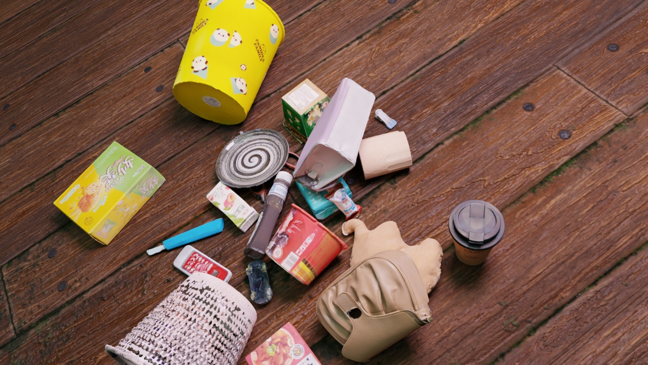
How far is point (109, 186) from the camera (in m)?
1.079
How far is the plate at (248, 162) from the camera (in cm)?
107.2
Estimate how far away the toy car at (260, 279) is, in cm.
93.5
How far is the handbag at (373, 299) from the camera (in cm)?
79.4
